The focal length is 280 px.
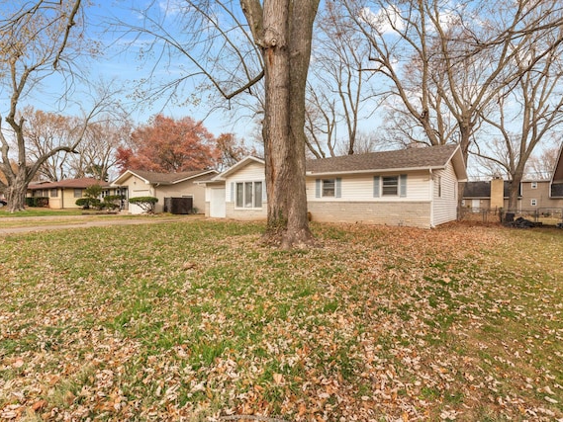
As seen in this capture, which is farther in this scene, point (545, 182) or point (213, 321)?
point (545, 182)

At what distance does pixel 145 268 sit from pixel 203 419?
422 centimetres

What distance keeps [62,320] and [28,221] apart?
1616cm

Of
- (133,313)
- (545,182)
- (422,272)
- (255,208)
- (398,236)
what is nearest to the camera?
(133,313)

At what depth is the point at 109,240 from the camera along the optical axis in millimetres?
8989

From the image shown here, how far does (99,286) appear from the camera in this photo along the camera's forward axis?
16.1ft

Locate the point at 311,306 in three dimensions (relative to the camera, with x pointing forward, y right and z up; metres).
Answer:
(3.90, 0.41, -1.33)

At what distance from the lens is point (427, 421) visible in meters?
2.18

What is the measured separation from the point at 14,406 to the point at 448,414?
3531mm

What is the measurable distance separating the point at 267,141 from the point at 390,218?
8.55 metres

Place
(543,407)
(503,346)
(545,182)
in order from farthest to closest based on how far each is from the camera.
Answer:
(545,182)
(503,346)
(543,407)

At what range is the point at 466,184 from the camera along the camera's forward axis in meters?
38.2

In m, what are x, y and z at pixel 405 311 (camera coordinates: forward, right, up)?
(3.81, 1.69, -1.38)

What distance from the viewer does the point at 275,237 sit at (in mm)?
7145

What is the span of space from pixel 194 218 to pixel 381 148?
19.7m

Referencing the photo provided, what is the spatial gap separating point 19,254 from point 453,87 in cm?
1980

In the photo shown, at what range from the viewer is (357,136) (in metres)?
37.4

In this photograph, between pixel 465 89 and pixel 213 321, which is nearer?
pixel 213 321

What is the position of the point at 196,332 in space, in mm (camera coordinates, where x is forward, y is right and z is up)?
(3365, -1000, -1434)

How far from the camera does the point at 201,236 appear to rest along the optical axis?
9.61 meters

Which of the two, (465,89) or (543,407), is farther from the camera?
(465,89)

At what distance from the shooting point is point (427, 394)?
244 centimetres

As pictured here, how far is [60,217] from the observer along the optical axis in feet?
62.6
